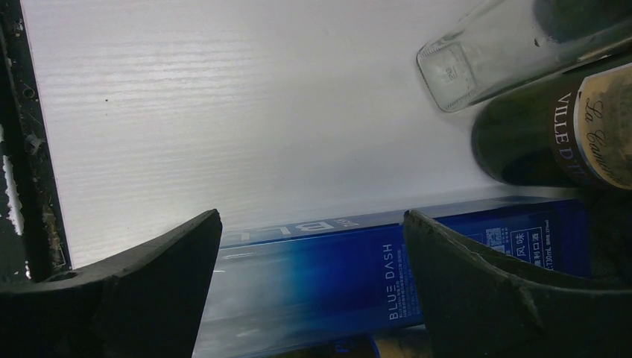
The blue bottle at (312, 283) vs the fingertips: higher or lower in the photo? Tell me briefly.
The blue bottle at (312, 283) is lower in the photo.
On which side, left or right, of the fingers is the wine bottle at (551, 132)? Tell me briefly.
Right, I think.
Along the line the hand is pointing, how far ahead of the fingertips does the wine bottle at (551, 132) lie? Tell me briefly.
Estimated 0.055 meters.
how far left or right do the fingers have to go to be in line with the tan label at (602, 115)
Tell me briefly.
Best guess: 0.143 meters to the right.
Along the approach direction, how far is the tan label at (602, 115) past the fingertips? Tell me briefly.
About 0.042 meters, forward only.
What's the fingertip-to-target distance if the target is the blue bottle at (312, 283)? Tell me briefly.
0.044 meters from the fingertips.
